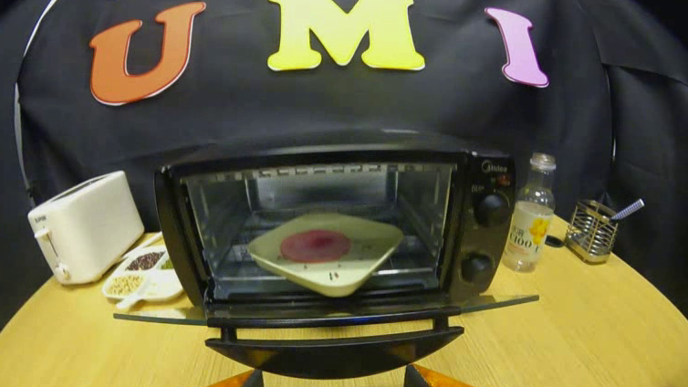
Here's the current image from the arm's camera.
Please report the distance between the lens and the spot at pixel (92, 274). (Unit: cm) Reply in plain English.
Close to 31.6 cm.

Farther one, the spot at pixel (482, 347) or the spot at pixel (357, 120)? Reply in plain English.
The spot at pixel (357, 120) lies farther out.

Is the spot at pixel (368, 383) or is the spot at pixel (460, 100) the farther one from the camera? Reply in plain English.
The spot at pixel (460, 100) is deeper.

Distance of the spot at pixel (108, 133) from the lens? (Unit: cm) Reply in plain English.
About 49.4 cm from the camera.

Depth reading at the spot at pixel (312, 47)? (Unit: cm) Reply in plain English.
55.8 cm.

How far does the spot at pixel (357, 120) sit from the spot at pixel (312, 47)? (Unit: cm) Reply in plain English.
The distance is about 21.2 cm.

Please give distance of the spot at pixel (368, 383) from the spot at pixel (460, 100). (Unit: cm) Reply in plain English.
Straight line: 65.5 cm.

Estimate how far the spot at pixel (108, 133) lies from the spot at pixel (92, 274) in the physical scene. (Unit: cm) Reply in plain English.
Approximately 38.0 cm.

